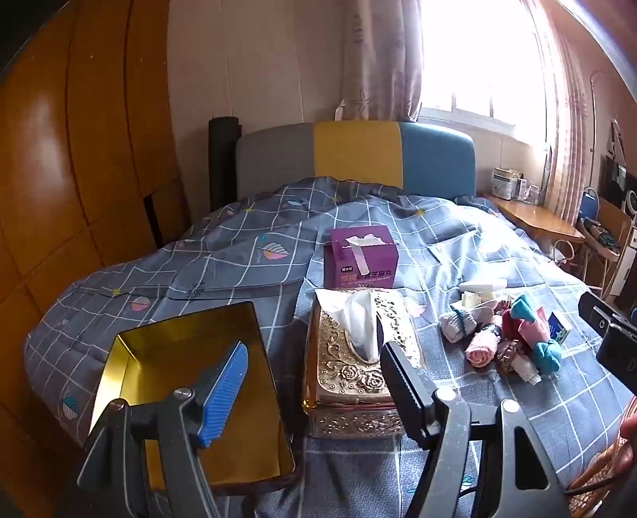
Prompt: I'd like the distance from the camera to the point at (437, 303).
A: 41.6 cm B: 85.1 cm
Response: A

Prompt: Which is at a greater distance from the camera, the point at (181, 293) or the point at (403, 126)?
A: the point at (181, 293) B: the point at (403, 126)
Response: B

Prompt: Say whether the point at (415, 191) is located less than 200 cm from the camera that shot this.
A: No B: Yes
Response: B

